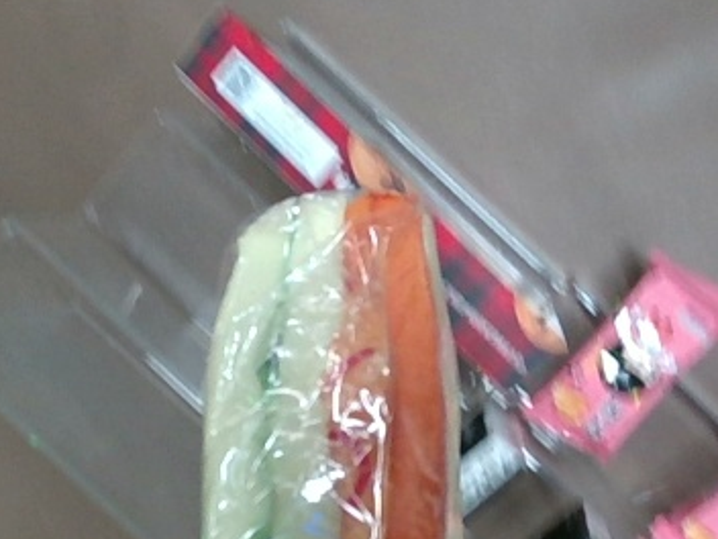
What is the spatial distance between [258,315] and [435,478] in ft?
0.133

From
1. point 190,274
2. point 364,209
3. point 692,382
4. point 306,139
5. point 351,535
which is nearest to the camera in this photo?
point 351,535

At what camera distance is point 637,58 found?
0.480 meters

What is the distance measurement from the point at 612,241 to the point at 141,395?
0.328 metres

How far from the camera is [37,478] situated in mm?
557

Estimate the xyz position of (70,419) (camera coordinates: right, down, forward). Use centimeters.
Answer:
(-20.2, 10.6, 54.9)

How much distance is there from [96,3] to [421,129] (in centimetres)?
22.6

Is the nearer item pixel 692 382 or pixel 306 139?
pixel 306 139

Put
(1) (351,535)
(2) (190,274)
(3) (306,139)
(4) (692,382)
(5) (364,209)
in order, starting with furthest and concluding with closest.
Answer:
(2) (190,274) → (4) (692,382) → (3) (306,139) → (5) (364,209) → (1) (351,535)

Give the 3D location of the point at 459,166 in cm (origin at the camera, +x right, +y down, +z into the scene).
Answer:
(6.3, -6.4, 49.9)

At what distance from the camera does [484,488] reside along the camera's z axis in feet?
1.190

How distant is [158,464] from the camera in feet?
1.771

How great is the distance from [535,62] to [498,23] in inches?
1.28

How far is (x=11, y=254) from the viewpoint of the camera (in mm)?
547

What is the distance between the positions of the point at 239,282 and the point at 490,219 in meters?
0.370

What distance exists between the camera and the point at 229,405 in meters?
0.129

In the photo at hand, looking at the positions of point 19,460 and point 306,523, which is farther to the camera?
point 19,460

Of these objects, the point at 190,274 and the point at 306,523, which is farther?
the point at 190,274

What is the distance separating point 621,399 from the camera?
42.5 centimetres

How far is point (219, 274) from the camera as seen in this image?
1.712ft

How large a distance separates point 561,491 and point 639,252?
0.161m

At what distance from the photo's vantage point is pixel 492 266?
0.389 metres

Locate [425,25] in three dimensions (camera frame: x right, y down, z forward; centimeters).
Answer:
(4.1, -14.9, 49.9)
